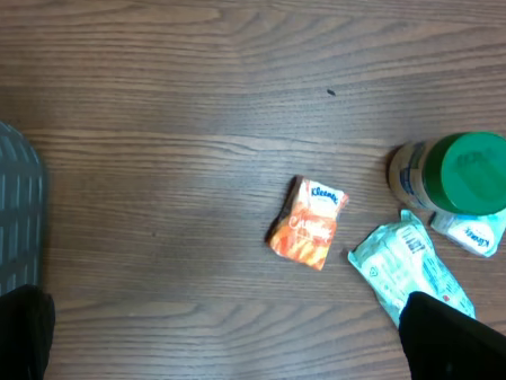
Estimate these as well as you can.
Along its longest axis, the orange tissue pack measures 7.3 centimetres.
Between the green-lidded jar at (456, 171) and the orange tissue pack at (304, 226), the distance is 12.6 centimetres.
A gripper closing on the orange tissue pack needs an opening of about 5.1 centimetres.
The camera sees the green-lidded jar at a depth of 27.7 centimetres.
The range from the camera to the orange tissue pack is 32.7 centimetres.
